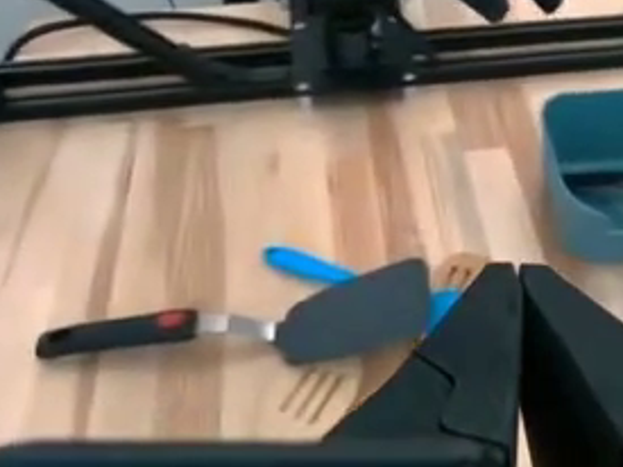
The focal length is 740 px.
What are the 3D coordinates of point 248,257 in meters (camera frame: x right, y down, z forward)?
(-0.049, 0.019, 0.639)

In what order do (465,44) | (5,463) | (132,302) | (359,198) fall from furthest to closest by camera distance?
1. (465,44)
2. (359,198)
3. (132,302)
4. (5,463)

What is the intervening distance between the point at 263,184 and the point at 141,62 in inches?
8.50

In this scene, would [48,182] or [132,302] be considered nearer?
[132,302]

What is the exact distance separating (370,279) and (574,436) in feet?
1.606

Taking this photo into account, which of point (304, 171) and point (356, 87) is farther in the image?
point (356, 87)

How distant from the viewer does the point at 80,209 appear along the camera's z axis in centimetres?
69.6

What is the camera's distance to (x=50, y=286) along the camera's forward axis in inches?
25.28

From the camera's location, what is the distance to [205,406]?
21.86 inches

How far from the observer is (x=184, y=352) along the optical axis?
1.925ft

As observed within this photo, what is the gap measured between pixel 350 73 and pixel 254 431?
14.73 inches

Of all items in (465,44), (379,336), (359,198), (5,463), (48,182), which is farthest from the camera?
(465,44)

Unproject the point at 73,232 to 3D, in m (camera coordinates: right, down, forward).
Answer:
(-0.198, -0.003, 0.679)

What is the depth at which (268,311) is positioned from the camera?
23.73 inches

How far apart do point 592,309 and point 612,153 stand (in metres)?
0.612

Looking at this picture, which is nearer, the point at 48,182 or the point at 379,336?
the point at 379,336

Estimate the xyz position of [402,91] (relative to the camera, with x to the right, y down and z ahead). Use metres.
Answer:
(0.095, -0.148, 0.761)

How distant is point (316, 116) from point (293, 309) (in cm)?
24.4

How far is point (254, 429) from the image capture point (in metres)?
0.540

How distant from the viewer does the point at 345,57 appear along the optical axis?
0.734m

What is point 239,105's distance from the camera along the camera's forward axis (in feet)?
2.525

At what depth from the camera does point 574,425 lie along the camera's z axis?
70mm

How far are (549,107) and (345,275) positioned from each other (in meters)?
0.229
